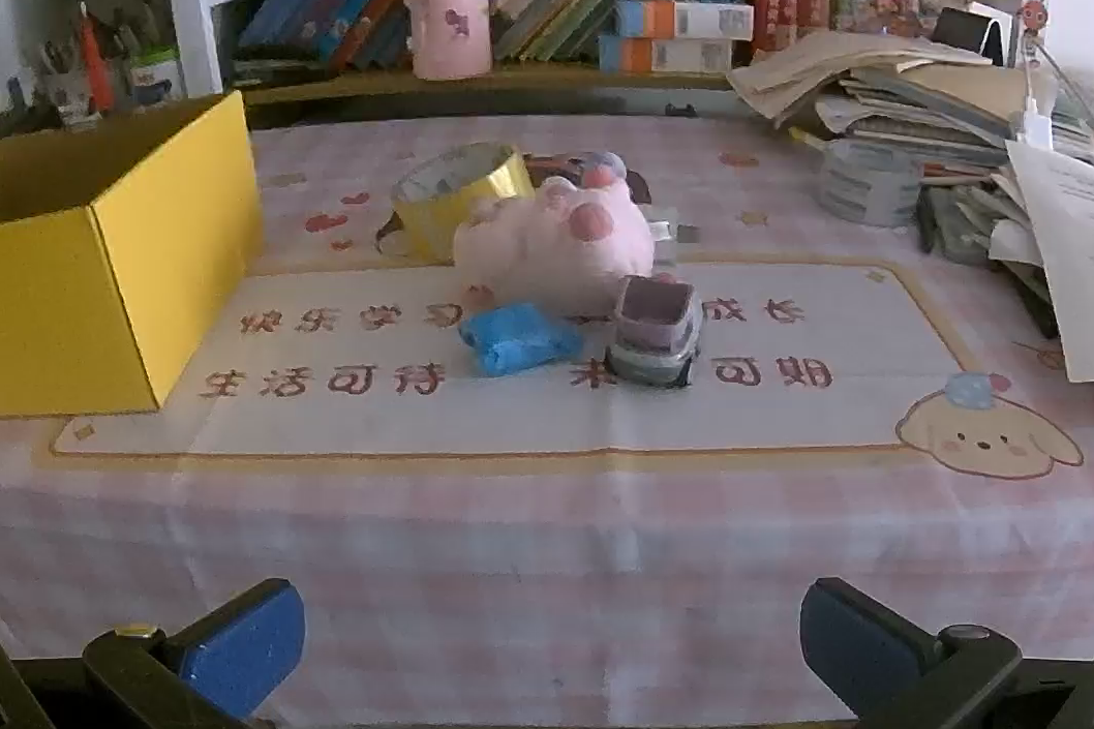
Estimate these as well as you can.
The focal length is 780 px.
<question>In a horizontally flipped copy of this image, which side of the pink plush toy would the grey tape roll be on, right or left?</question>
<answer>left</answer>
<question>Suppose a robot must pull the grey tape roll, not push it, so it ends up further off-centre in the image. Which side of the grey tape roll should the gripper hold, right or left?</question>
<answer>right</answer>
